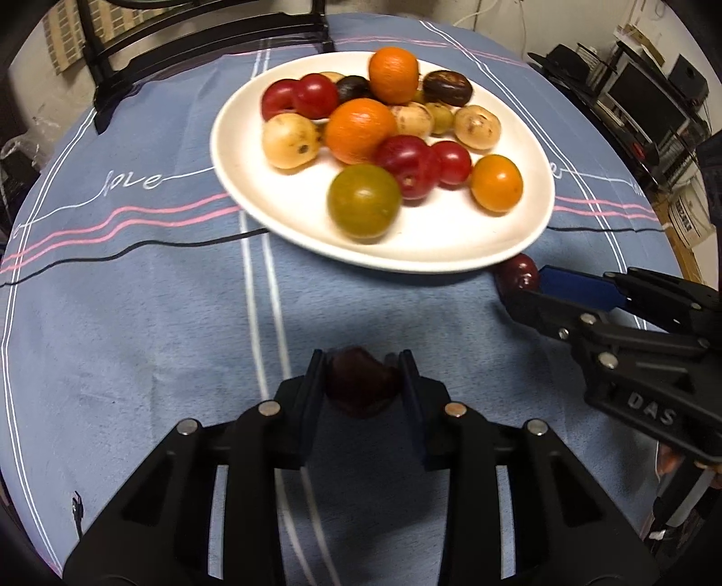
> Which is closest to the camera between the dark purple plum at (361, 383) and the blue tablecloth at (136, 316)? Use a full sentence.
Checking the dark purple plum at (361, 383) against the blue tablecloth at (136, 316), the one with less depth is the dark purple plum.
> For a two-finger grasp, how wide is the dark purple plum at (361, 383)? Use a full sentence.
The dark purple plum at (361, 383) measures 3.2 centimeters across.
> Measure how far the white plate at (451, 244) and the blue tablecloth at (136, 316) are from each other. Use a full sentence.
The actual distance between the white plate at (451, 244) and the blue tablecloth at (136, 316) is close to 19.5 centimeters.
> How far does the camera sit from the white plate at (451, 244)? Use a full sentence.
The white plate at (451, 244) has a depth from the camera of 15.6 centimeters.
